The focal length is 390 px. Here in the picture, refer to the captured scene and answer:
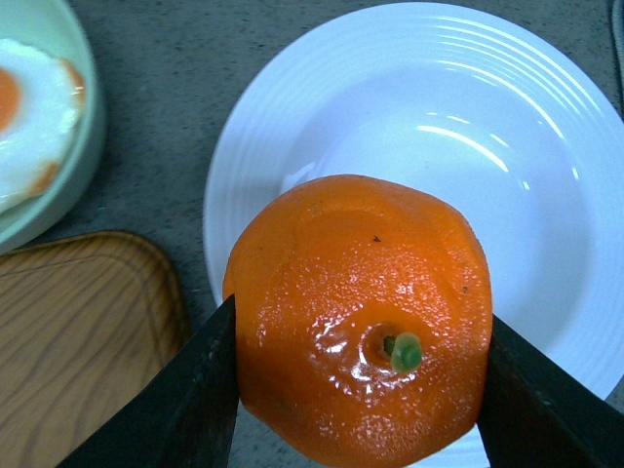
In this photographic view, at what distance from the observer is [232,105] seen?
0.212 m

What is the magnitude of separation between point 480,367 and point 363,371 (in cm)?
2.4

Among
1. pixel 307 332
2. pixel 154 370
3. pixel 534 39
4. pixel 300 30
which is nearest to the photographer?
pixel 307 332

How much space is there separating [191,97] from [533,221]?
0.196 m

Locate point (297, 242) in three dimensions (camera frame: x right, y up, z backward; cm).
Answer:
(-0.3, -0.1, -8.5)

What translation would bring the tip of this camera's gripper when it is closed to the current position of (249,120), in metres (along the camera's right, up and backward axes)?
(-0.038, 0.072, -0.073)

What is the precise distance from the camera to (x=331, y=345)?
0.257 feet

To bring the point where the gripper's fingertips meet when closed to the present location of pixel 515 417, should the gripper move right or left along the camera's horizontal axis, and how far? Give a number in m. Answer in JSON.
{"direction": "right", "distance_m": 0.027}

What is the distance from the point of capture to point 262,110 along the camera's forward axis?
0.582 ft

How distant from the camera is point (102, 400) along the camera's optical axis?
0.172 metres

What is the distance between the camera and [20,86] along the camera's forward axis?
6.98 inches

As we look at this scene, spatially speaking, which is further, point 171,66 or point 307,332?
point 171,66

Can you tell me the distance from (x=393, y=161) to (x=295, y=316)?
151 millimetres

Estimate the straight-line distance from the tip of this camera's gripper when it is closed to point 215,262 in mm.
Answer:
80

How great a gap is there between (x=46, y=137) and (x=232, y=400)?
0.164 metres

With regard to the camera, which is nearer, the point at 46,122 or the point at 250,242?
the point at 250,242

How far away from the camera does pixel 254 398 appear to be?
0.282 ft

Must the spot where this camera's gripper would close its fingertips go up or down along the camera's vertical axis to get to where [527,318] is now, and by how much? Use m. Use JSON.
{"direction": "down", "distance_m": 0.021}

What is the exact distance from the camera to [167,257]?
0.192 metres

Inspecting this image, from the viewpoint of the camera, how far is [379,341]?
7.8 cm

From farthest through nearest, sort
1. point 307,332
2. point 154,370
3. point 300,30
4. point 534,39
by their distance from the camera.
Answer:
point 300,30
point 534,39
point 154,370
point 307,332

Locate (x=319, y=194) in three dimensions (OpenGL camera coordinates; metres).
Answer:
(0.002, 0.011, -0.093)

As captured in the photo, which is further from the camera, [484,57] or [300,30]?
[300,30]

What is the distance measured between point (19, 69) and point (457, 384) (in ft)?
0.726

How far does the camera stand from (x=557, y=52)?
19.8 cm

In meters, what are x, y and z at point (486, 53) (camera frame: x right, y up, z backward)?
(0.091, 0.097, -0.200)
